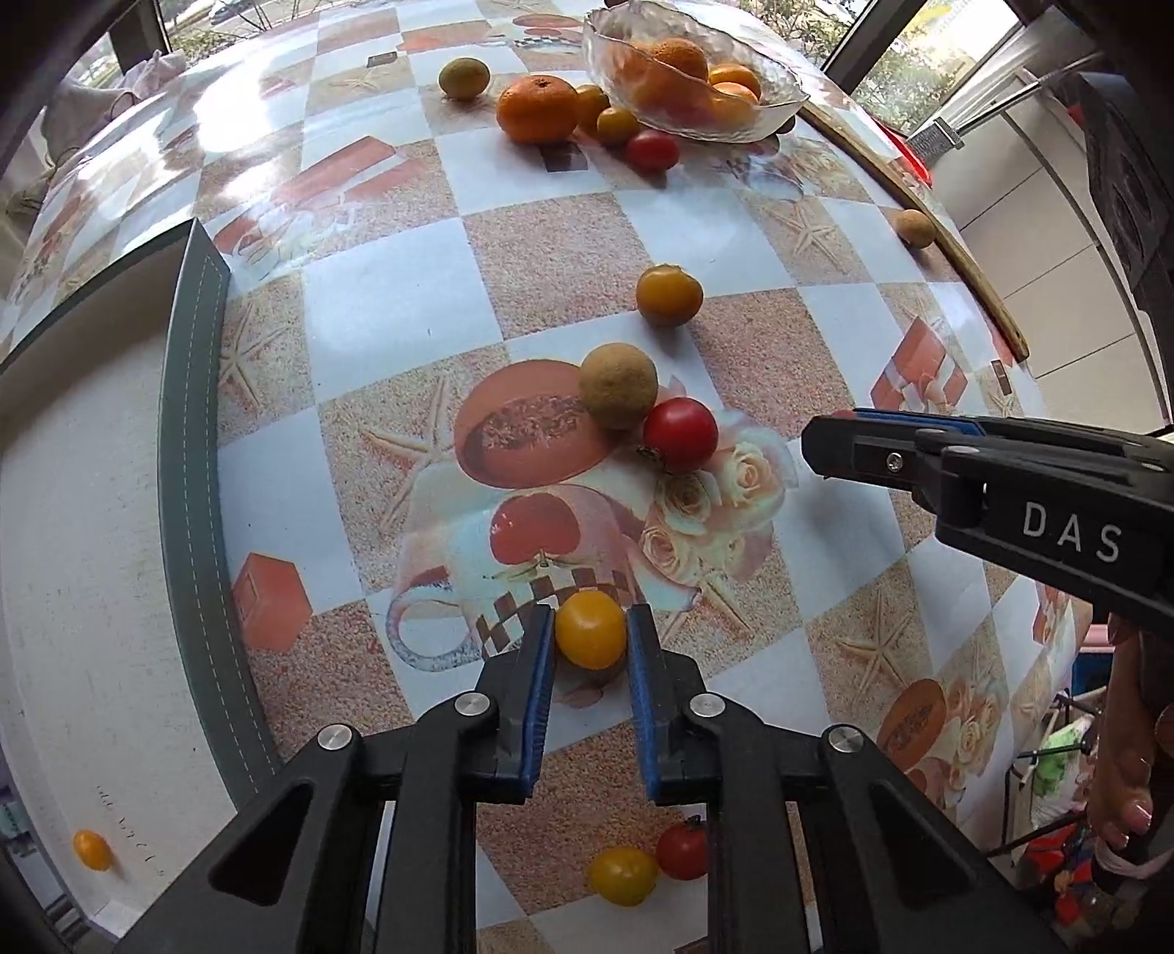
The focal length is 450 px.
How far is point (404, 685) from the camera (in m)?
0.117
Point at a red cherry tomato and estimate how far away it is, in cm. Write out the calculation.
Pixel: (679, 428)
Edge pixels: (653, 409), (709, 457)
Apparent span = √((709 − 653)² + (457 − 409)²) = 74 px
Actual span ≈ 2.2 cm
Depth = focal length × actual span / apparent span = 450 × 2.2 / 74 = 13.4 cm
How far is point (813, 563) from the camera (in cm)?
14.9
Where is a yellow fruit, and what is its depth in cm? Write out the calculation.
Pixel: (588, 624)
Edge pixels: (590, 590), (590, 669)
Apparent span = 669 − 590 = 79 px
Actual span ≈ 2.1 cm
Depth = focal length × actual span / apparent span = 450 × 2.1 / 79 = 12.0 cm
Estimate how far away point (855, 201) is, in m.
0.202
